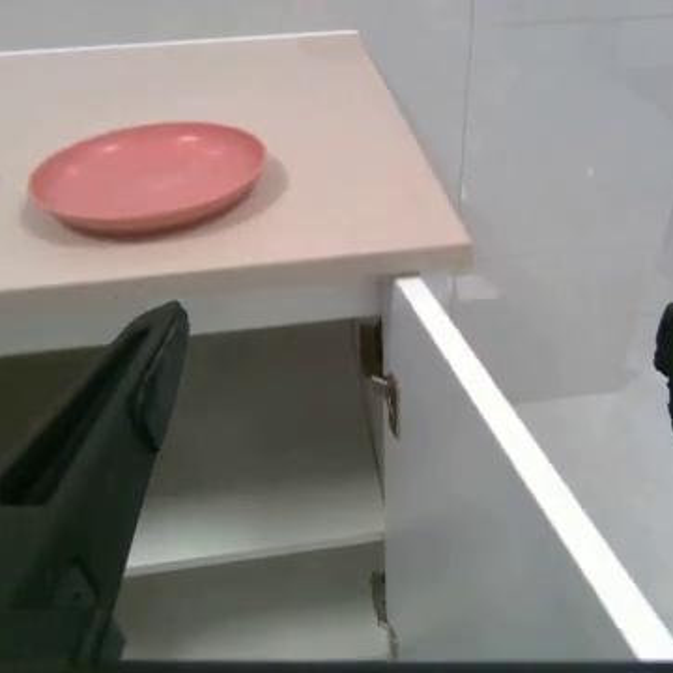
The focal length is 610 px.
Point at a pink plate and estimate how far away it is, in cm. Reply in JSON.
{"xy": [144, 178], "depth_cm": 46.6}
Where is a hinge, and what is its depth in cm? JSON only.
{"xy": [384, 384], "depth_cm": 46.1}
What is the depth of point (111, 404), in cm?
9.1
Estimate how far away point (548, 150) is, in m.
1.00
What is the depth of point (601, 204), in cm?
108.7
